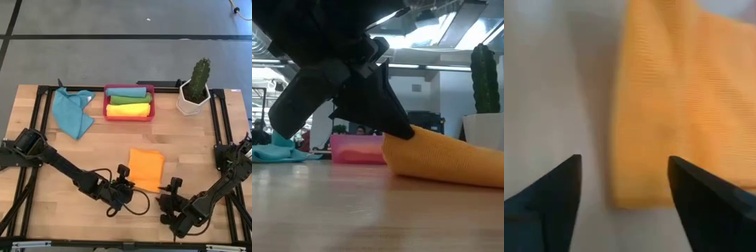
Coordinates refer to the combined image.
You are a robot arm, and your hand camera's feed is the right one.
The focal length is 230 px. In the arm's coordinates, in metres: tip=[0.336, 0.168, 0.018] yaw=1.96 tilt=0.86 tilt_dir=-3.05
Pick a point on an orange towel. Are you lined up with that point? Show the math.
Orange towel: pixel (700, 105)
Going straight down, the gripper lands at: (616, 174)
Offset right in the picture ≈ 0.067 m
Offset up in the picture ≈ 0.058 m
Picture right, in the arm's axes = (cos(yaw), sin(yaw)) = (cos(1.96), sin(1.96)) = (-0.379, 0.925)
Picture up, in the arm's axes = (-sin(yaw), cos(yaw)) = (-0.925, -0.379)
Move = offset right × picture right + offset up × picture up = 0.067 × (-0.379, 0.925) + 0.058 × (-0.925, -0.379) = (-0.079, 0.040) m
Target = tip + move = (0.336, 0.168) + (-0.079, 0.040) = (0.257, 0.208) m
Distance to move = √((-0.079)² + 0.040²) = 0.089 m
Lined up (within 0.02 m)? 0.089 ≥ 0.02, so no
